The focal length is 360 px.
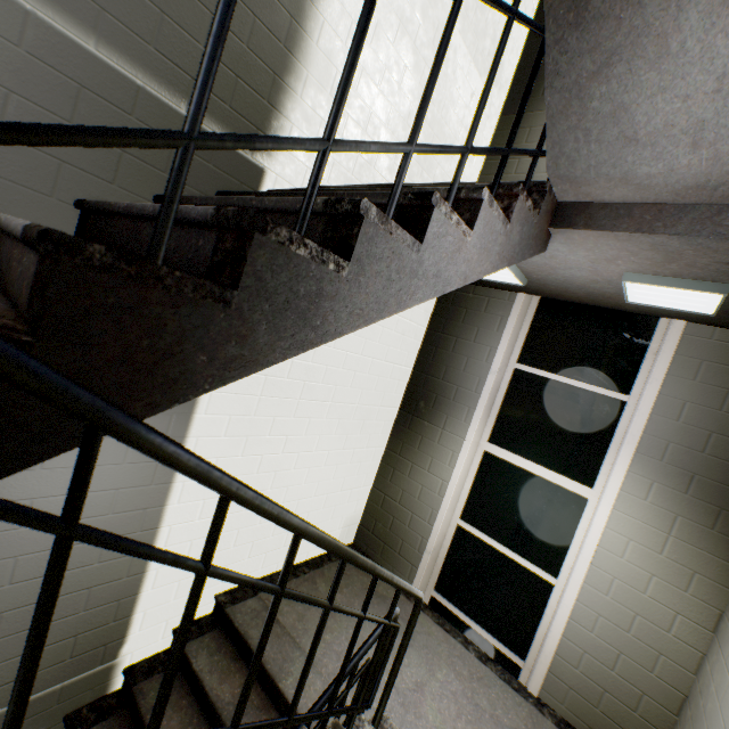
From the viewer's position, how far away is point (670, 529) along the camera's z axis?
2758 millimetres

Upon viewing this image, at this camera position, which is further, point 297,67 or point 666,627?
point 666,627

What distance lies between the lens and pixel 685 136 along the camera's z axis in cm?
141

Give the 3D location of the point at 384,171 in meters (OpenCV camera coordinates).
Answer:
(0.17, -1.62, 3.06)

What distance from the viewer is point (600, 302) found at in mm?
3104

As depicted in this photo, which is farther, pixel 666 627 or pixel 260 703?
pixel 666 627

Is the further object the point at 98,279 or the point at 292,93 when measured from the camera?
the point at 292,93

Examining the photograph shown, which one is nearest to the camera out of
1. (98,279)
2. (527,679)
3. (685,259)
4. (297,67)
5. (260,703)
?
(98,279)

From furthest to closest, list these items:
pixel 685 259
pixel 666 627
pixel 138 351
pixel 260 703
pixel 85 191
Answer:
pixel 666 627 > pixel 260 703 > pixel 685 259 > pixel 85 191 > pixel 138 351

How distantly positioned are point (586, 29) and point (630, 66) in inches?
8.4

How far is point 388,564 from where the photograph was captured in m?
4.15

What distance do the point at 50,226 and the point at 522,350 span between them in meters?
3.75

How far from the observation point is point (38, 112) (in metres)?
1.52

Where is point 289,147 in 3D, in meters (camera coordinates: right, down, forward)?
(-0.17, -0.50, 0.83)

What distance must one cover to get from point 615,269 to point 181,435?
301 centimetres

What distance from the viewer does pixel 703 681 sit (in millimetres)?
2406

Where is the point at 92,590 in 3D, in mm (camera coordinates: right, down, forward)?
(-1706, 1420, 2289)

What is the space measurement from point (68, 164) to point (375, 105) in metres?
2.12

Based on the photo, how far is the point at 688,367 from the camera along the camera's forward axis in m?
2.82

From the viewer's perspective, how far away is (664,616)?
271 centimetres

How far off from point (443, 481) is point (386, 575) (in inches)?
94.2

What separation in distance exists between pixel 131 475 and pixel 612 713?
3.94 meters

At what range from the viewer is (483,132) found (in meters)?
3.97
